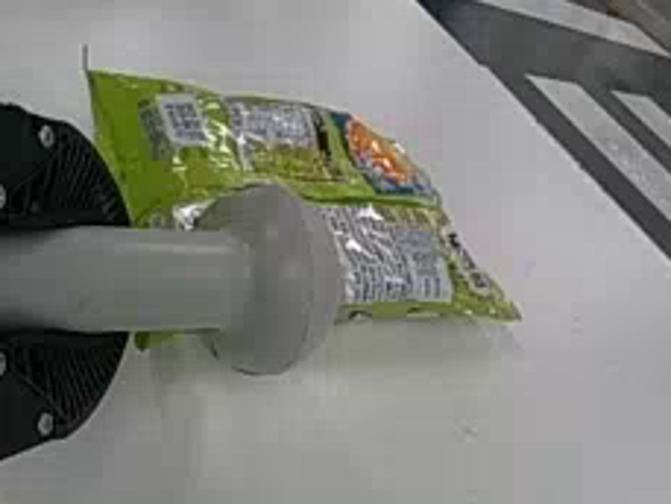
Input: How far away from the viewer does the bag at (191, 139) sit? No need to be exact.
Output: Roughly 0.32 m.
Input: If I'm looking through this camera, how far away is the spot at pixel (118, 441)? No need to be exact.
Output: About 0.24 m from the camera.
Input: For this image, determine the depth of the spot at pixel (443, 391). No need to be exact.
Output: The spot at pixel (443, 391) sits about 0.34 m away.
Input: Please compare the spot at pixel (402, 268) and the spot at pixel (517, 315) and say which is nearer to the camera.
Output: Pretty sure it's the spot at pixel (402, 268).
Input: If I'm looking through this camera, how far away is the spot at pixel (188, 92)? No need to be exact.
Output: 0.34 m.
